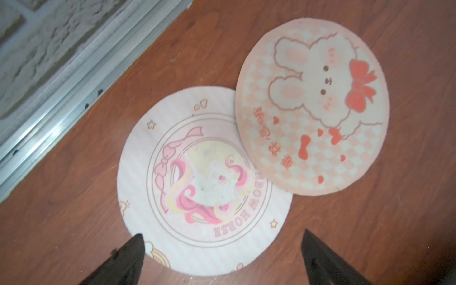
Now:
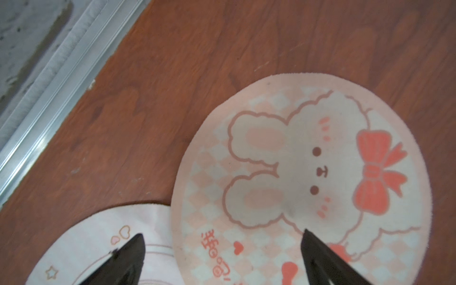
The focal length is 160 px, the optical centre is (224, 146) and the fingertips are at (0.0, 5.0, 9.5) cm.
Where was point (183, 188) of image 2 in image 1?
[244, 79]
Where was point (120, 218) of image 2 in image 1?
[201, 94]
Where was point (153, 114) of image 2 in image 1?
[227, 31]
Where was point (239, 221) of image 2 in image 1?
[277, 104]
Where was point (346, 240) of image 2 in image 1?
[340, 126]
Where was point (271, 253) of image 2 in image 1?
[295, 127]
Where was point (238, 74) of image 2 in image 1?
[282, 15]
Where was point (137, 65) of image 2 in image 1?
out of view
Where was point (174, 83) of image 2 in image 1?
[242, 13]
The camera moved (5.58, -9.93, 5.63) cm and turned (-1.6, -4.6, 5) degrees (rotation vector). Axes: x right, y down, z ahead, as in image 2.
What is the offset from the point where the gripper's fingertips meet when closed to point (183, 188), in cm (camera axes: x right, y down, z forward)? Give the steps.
Same point in image 1: (244, 79)
Lens distortion: small
With the camera's turn undone = (244, 79) rotated by (1.6, 4.6, -5) degrees = (251, 71)
Disparity in y = 71 - 188 = -117 px
Pixels from centre = 71 - 146 = -75 px
Depth = (focal length * move down - pixels from centre * move ahead) / disparity = (160 * (-9.93) - (-75) * 5.63) / (-117) = (-1588.8 - (-422.25)) / (-117) = -1166.55 / (-117) = 10.0 cm
Right of the camera = (x - centre x) * depth / focal length = (183 - 224) * 10.0 / 160 = -2.6 cm
Down from the camera = (y - centre y) * depth / focal length = (188 - 146) * 10.0 / 160 = 2.6 cm
From the fingertips = (right, down, depth) - fingertips = (-2.6, 2.6, 10.0) - (0.0, 5.0, 9.5) = (-2.6, -2.4, 0.5) cm
Is that point where the fingertips would close? no
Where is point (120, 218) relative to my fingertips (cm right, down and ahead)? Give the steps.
Same point in image 1: (201, 94)
Lens distortion: small
With the camera's turn undone = (201, 94) rotated by (1.6, 4.6, -5) degrees = (209, 91)
Disparity in y = 91 - 218 = -127 px
Pixels from centre = 91 - 146 = -55 px
Depth = (focal length * move down - pixels from centre * move ahead) / disparity = (160 * (-9.93) - (-55) * 5.63) / (-127) = (-1588.8 - (-309.65)) / (-127) = -1279.15 / (-127) = 10.1 cm
Right of the camera ~ -6.6 cm
Down from the camera ~ 4.3 cm
From the fingertips = (right, down, depth) - fingertips = (-6.6, 4.3, 10.1) - (0.0, 5.0, 9.5) = (-6.6, -0.7, 0.6) cm
Is that point where the fingertips would close? no
